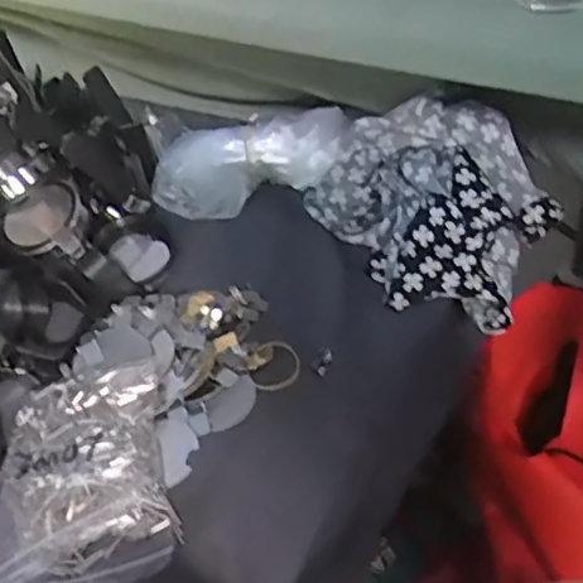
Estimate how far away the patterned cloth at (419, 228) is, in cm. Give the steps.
Endpoints: (349, 130), (510, 318)
Real span ~ 21.9 cm
Span in pixels = sqrt((510 - 349)**2 + (318 - 130)**2) = 248 px
Focal length ~ 720 px
Distance = focal length * real span / span in pixels = 720 * 21.9 / 248 = 63.6 cm
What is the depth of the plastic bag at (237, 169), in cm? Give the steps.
Endpoints: (152, 184), (341, 150)
Real span ~ 18.4 cm
Span in pixels = sqrt((341 - 152)**2 + (184 - 150)**2) = 192 px
Distance = focal length * real span / span in pixels = 720 * 18.4 / 192 = 69.0 cm
